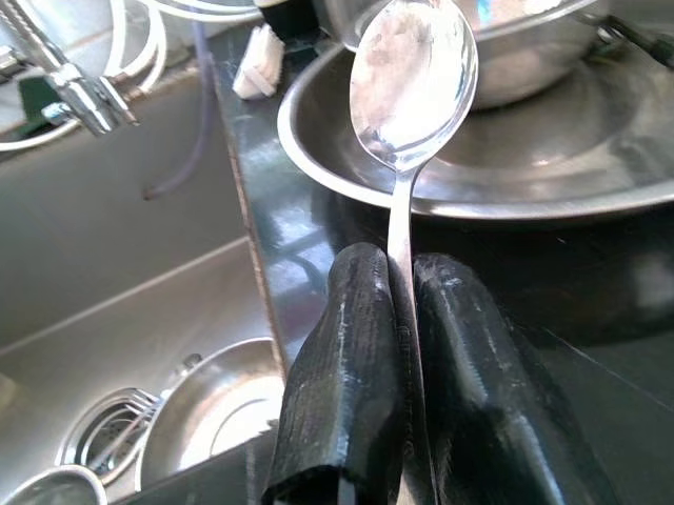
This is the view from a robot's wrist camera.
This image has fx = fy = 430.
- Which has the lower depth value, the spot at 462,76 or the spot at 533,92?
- the spot at 462,76
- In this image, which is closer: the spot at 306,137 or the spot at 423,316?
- the spot at 423,316
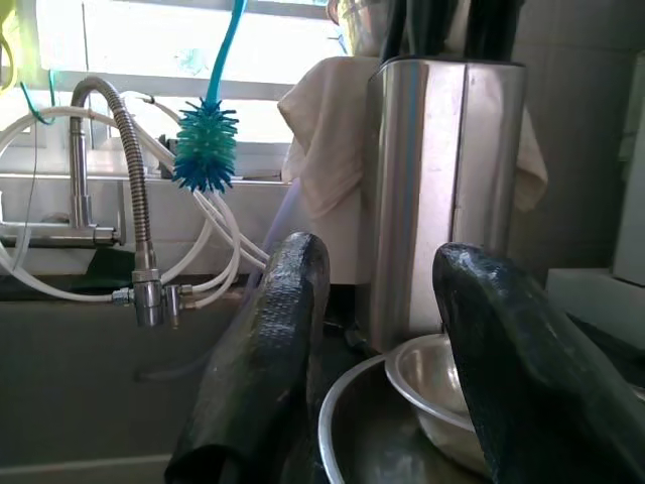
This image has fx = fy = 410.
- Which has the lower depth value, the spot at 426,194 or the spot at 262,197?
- the spot at 426,194
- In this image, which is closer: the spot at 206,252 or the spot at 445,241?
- the spot at 445,241
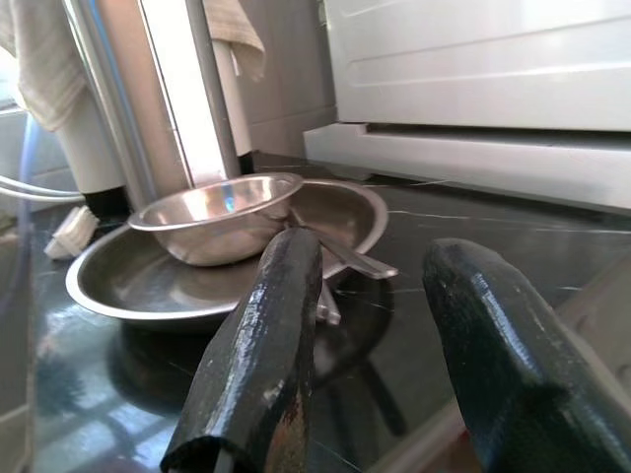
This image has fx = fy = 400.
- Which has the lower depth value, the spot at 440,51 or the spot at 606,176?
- the spot at 606,176
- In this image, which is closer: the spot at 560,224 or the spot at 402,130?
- the spot at 560,224
